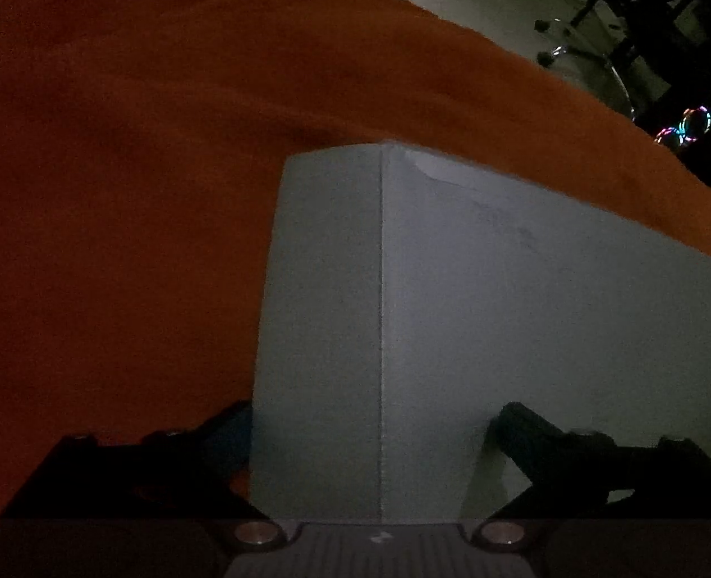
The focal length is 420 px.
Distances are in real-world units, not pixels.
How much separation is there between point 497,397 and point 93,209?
0.18 meters

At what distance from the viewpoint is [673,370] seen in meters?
0.18

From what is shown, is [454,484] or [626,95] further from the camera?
[626,95]

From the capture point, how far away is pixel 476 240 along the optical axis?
0.18 meters

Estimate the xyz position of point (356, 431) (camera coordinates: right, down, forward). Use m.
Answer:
(0.000, 0.048, 0.135)

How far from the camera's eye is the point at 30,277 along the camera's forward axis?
132mm

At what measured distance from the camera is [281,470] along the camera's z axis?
0.13 m

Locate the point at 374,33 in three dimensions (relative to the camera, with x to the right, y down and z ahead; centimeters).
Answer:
(1.0, -16.7, 23.8)

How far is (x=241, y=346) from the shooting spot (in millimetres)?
150

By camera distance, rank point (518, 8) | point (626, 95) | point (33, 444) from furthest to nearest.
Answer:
point (518, 8) > point (626, 95) > point (33, 444)

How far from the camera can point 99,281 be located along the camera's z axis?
0.14 metres

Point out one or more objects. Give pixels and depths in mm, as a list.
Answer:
- white box (496, 315): 164 mm

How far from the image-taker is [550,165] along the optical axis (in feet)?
0.80

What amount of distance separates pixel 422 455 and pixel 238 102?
18.3cm

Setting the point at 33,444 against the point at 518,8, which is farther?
the point at 518,8

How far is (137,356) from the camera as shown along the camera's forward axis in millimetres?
137

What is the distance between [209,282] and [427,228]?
92mm
